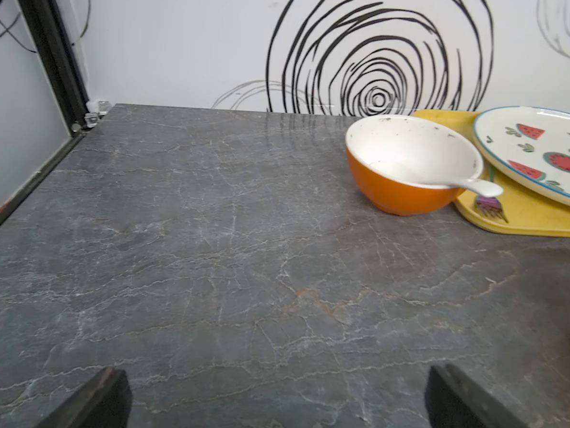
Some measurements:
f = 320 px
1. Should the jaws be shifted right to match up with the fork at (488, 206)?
yes
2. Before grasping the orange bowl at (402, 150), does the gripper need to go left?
no
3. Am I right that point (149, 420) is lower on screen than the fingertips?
yes
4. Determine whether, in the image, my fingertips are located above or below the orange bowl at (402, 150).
below
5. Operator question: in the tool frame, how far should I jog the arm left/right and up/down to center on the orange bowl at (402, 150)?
133 mm right, then 23 mm down
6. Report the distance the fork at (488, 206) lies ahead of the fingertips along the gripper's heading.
207 mm
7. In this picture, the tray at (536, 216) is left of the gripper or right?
right
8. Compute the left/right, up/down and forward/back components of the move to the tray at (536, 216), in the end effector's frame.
250 mm right, then 66 mm down, then 204 mm forward
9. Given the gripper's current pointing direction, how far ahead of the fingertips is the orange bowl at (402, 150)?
259 mm
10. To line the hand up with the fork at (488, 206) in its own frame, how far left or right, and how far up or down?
203 mm right, then 57 mm down
